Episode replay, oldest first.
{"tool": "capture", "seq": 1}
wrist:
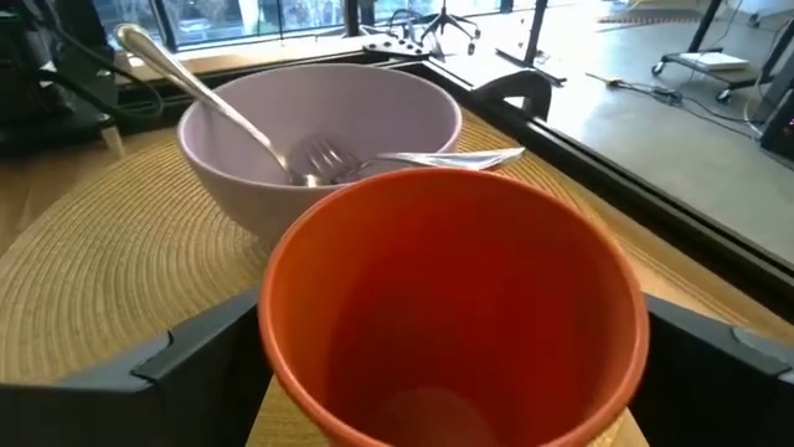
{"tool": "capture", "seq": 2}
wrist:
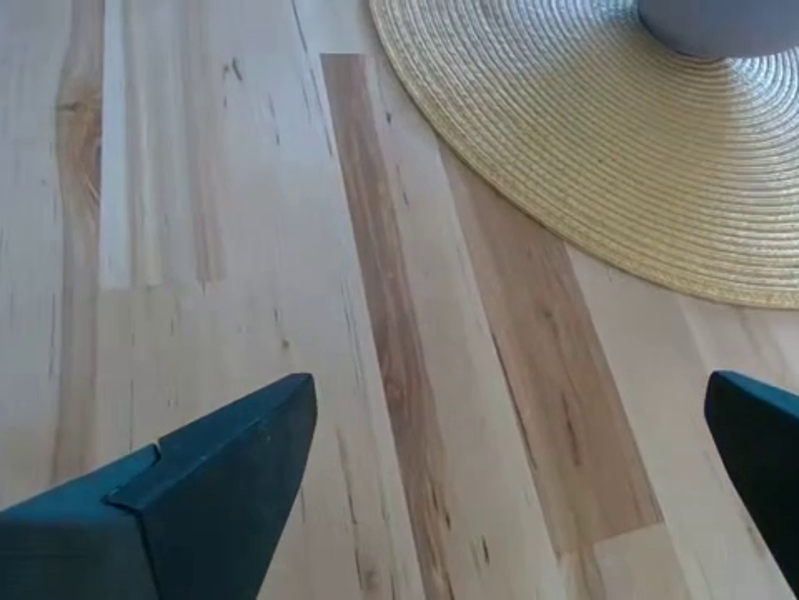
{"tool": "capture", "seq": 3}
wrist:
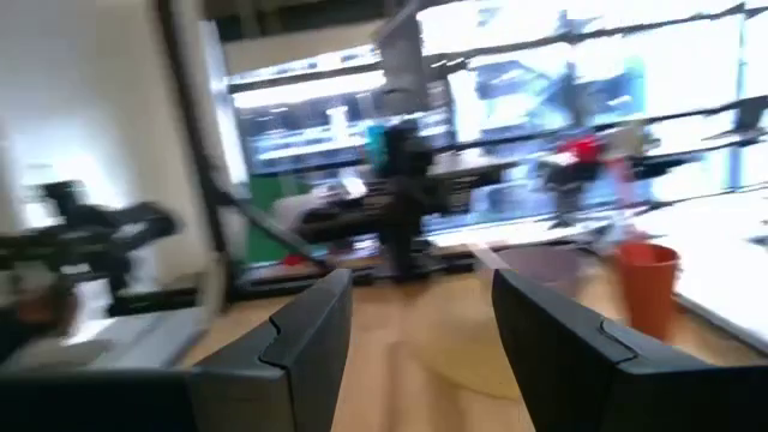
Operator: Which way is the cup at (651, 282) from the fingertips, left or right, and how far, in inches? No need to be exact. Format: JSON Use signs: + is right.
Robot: {"right_in": 11}
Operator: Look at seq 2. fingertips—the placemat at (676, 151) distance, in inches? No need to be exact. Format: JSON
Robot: {"value_in": 8}
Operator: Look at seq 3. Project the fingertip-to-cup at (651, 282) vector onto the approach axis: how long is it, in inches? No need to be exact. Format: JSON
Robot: {"value_in": 11}
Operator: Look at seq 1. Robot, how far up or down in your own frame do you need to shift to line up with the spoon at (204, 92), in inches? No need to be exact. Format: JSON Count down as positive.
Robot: {"down_in": -2}
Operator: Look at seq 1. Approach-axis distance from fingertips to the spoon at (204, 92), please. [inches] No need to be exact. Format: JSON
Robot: {"value_in": 5}
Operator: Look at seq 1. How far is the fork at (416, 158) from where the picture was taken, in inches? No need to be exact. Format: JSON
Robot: {"value_in": 7}
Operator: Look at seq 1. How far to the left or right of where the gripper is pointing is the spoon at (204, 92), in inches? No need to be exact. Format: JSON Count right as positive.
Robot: {"right_in": -5}
